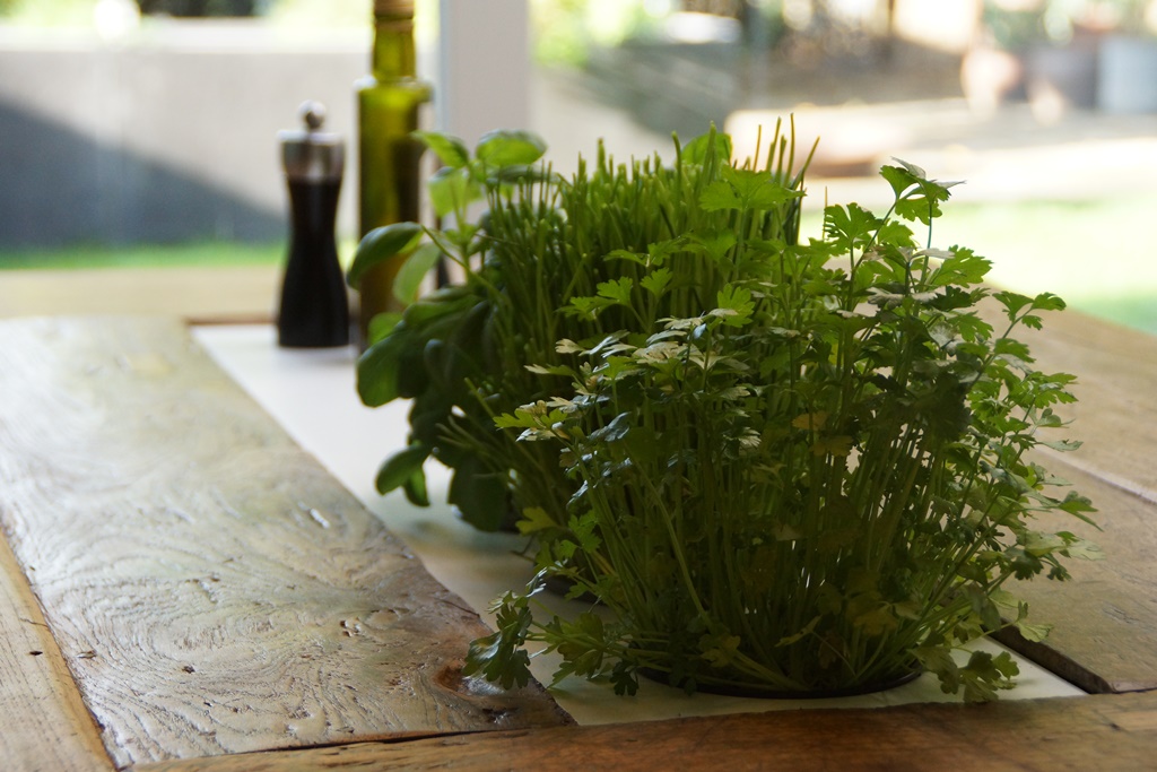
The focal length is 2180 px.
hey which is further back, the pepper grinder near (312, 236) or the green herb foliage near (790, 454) The pepper grinder
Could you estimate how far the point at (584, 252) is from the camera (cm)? Approximately 109.7 centimeters
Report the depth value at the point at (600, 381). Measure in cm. Approximately 101.6 centimeters
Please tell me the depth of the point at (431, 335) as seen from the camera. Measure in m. Approximately 1.211 meters
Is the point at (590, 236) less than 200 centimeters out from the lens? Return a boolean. True
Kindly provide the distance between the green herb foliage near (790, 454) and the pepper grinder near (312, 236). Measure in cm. Approximately 71.7 centimeters
